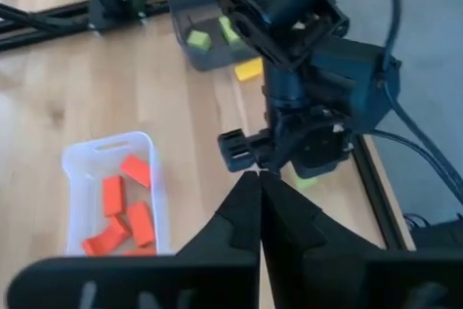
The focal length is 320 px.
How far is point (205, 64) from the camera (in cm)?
56.8
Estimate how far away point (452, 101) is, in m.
1.369
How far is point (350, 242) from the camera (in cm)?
6.0
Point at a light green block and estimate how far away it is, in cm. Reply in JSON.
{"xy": [200, 40], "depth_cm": 58.0}
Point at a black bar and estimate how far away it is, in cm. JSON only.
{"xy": [371, 180], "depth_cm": 45.7}
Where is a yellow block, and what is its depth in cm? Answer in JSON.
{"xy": [250, 68], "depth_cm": 57.0}
